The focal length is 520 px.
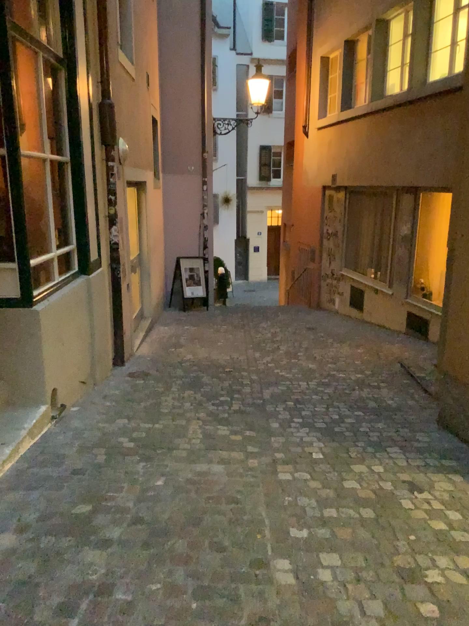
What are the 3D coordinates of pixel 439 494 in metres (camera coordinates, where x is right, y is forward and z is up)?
(1.13, 2.85, -1.03)

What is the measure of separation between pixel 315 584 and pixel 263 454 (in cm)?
128

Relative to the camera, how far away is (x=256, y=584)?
2.08 meters

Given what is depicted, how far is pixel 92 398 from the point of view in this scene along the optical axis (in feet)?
14.4

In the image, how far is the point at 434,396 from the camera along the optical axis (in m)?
4.59

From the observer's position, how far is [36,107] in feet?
11.9

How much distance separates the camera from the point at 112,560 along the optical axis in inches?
85.7

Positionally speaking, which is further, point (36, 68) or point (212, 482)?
point (36, 68)

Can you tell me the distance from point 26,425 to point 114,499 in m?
1.09

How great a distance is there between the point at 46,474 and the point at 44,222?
1.83 meters

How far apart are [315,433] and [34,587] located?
2240mm

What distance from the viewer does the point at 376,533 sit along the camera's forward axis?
248cm

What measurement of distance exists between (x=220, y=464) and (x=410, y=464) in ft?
3.89

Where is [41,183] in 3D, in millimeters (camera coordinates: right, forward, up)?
(-1372, 3707, 876)

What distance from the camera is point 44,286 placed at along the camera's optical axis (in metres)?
3.86

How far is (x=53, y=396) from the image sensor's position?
153 inches

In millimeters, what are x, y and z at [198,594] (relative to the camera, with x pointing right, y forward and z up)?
(-137, 1993, -1106)

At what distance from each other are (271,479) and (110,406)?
5.69ft

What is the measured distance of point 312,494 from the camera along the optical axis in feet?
9.32
